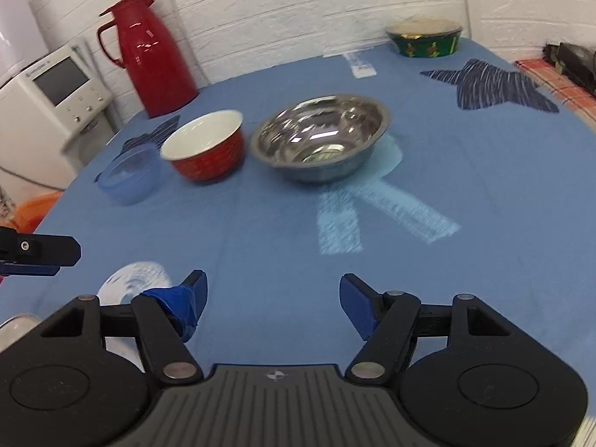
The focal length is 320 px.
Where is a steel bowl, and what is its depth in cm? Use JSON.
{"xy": [320, 138], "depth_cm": 35.8}
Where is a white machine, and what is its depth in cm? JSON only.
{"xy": [50, 99], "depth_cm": 59.3}
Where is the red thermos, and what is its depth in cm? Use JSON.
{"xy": [148, 52], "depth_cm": 62.0}
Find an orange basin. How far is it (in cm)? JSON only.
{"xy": [32, 211], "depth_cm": 77.3}
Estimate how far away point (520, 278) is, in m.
0.176
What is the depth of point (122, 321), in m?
0.080
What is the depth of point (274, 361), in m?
0.195
